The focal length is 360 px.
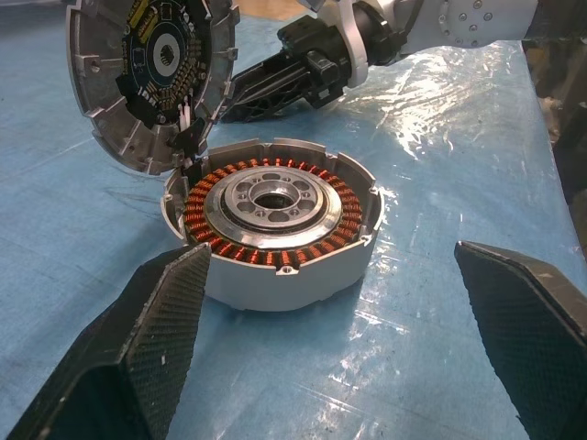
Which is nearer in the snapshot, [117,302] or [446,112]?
[117,302]

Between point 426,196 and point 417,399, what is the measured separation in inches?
5.06

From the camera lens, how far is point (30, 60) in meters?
0.370

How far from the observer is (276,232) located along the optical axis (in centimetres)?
14.4

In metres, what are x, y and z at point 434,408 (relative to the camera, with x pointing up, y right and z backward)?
(-0.065, 0.048, -0.124)

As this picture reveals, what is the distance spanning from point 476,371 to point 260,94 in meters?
0.228

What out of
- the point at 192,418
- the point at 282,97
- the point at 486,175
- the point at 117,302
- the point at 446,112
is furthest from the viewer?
the point at 446,112

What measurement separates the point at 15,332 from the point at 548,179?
0.317 meters

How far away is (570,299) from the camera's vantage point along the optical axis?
66 mm

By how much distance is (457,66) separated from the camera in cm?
43.4

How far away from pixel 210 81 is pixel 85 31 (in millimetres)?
71

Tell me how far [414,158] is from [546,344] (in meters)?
0.207

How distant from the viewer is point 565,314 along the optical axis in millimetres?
63

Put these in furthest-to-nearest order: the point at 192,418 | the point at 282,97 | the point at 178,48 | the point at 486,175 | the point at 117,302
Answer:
1. the point at 282,97
2. the point at 486,175
3. the point at 178,48
4. the point at 192,418
5. the point at 117,302

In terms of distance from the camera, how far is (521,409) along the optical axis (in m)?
0.072

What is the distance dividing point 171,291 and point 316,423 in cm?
7.4

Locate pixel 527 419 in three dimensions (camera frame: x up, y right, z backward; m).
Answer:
(-0.039, 0.045, -0.070)

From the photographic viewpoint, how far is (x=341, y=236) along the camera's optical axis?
149 millimetres

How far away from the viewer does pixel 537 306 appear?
0.068 meters

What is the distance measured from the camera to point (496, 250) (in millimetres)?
85

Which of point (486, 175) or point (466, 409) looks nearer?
point (466, 409)

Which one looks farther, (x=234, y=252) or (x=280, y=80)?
(x=280, y=80)

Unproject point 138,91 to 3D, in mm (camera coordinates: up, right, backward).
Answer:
(48, -58, -131)
